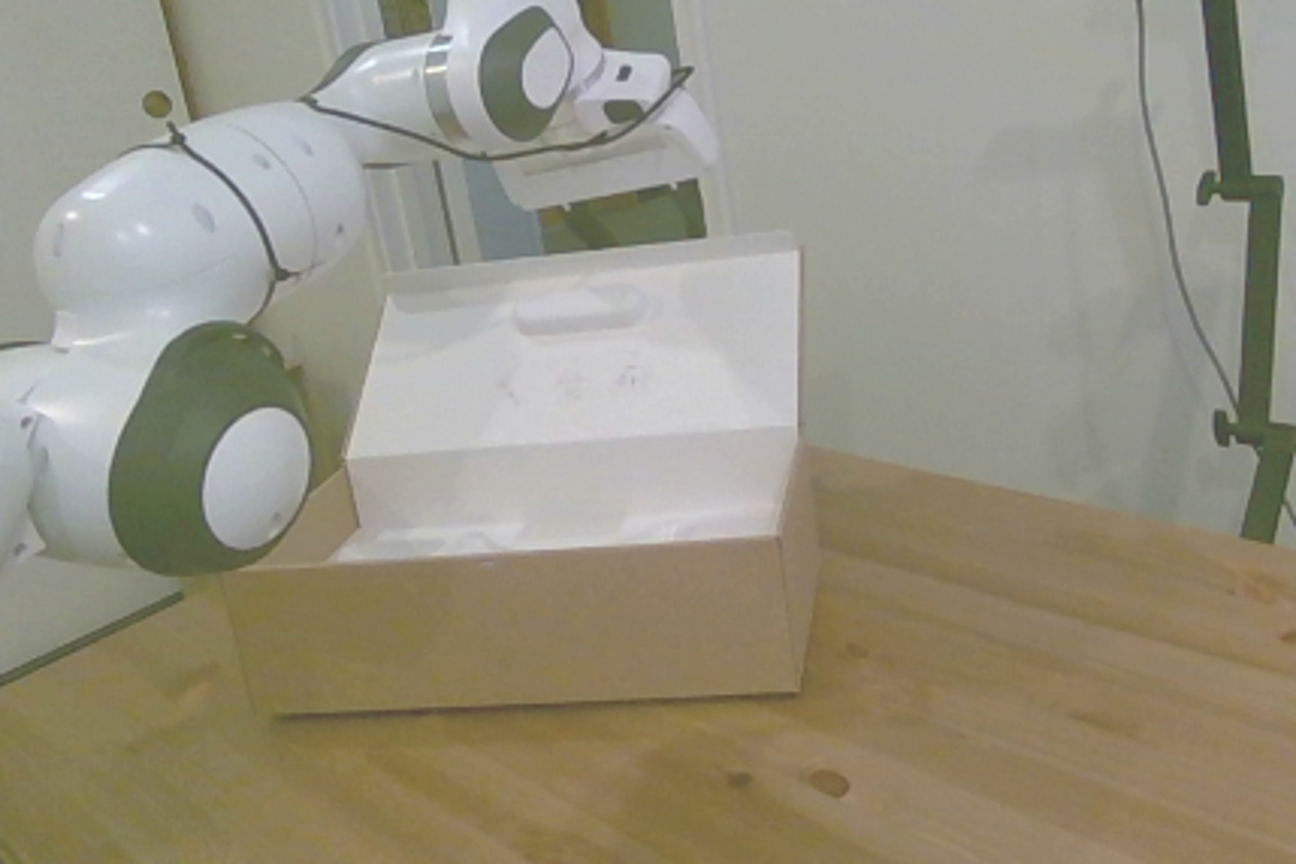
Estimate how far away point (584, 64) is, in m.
0.951
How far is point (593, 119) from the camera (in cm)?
96.5
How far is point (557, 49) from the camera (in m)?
0.888
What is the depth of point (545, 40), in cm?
87.4
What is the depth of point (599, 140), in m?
0.996
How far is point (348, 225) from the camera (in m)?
0.693
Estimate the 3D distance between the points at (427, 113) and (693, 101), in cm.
22.9
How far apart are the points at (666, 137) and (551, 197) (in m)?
0.134
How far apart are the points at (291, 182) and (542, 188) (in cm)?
41.1
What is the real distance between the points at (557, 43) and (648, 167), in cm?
16.4
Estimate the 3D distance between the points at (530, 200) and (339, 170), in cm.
38.5
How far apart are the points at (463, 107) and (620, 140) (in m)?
0.183
